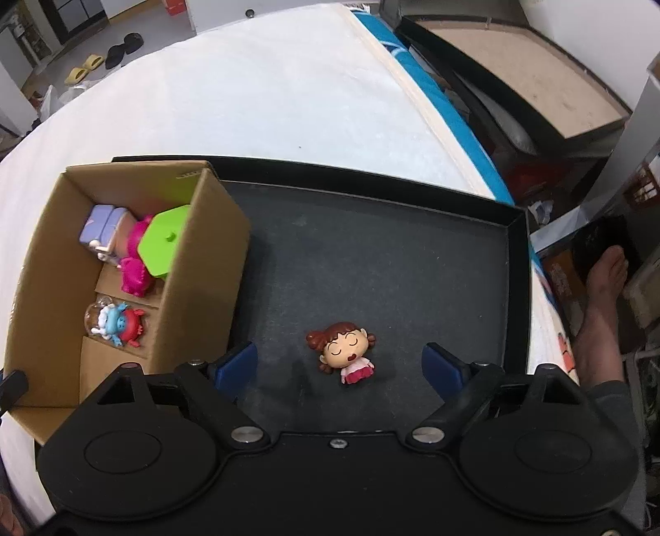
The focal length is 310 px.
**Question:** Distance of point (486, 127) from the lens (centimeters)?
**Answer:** 36.3

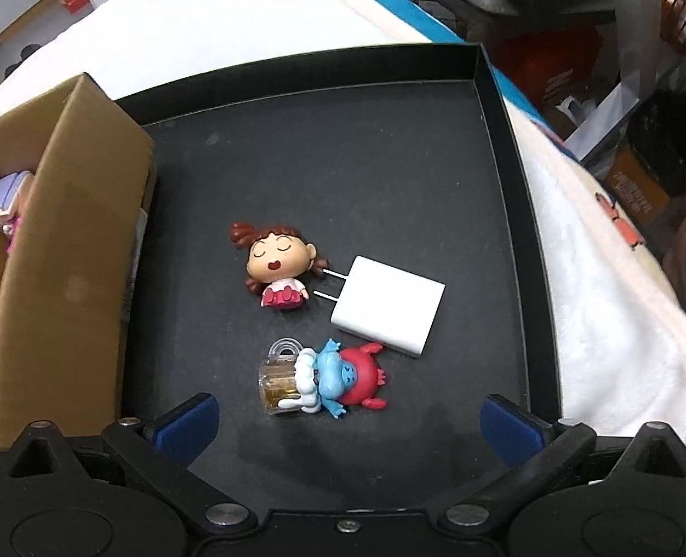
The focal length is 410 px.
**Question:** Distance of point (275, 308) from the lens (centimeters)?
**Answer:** 20.7

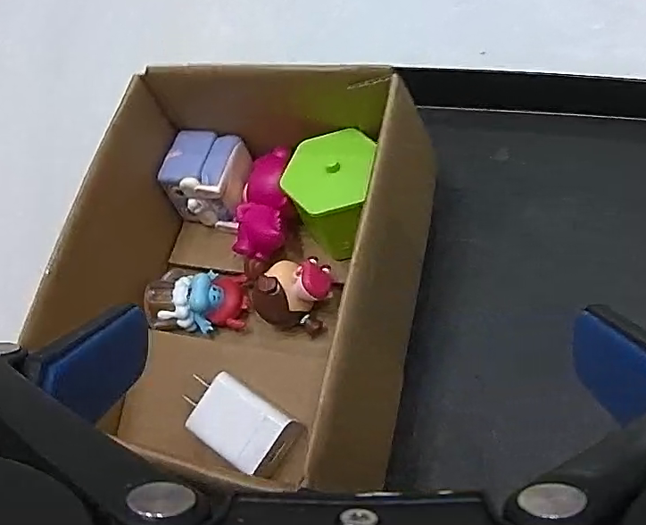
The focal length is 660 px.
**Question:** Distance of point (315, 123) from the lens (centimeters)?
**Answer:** 35.3

